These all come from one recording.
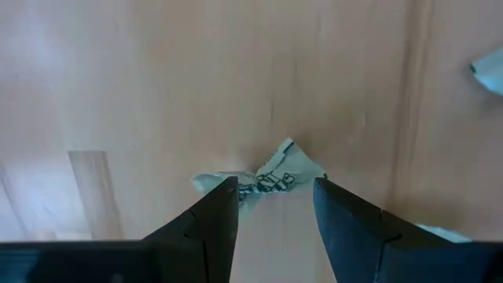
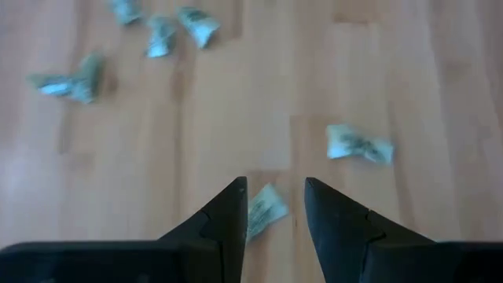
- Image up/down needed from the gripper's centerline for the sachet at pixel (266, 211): down
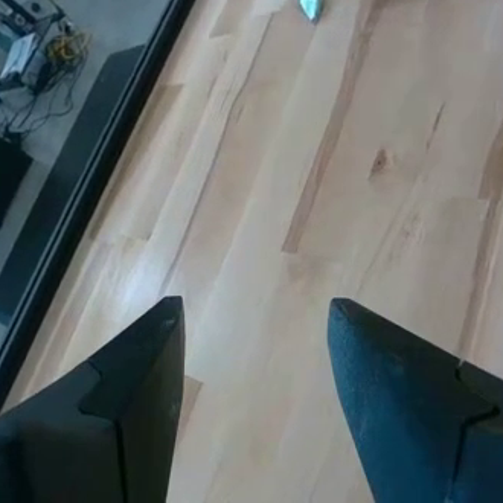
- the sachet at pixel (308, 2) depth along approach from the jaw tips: 0.340 m
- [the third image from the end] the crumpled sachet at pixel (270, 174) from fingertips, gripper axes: left 0.003 m; up 0.004 m; forward 0.005 m
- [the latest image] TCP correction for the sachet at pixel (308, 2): right 0.065 m; up 0.095 m
